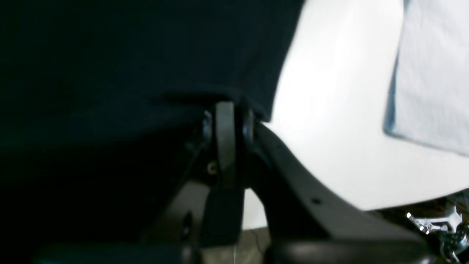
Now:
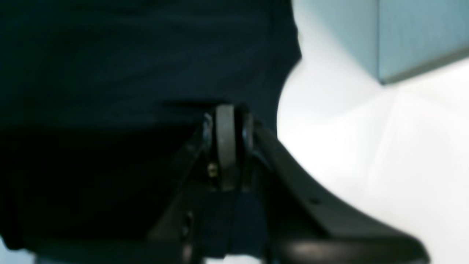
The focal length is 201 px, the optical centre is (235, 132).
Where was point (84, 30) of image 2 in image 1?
out of view
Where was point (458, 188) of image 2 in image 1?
out of view
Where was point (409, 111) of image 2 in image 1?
out of view
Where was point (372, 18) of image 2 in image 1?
out of view
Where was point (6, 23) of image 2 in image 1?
out of view
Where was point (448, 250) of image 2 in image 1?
[425, 45]
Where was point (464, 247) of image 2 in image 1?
[437, 44]
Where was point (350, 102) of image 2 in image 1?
out of view
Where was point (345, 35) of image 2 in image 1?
out of view
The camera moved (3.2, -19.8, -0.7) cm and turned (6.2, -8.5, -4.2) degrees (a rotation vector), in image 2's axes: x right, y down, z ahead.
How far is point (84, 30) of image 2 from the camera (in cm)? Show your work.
Same point in image 1: out of view, so can't triangulate
Estimated depth ~ 18.6 cm
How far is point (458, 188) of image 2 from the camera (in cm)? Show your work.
Same point in image 1: out of view, so can't triangulate
Estimated depth ~ 22.8 cm
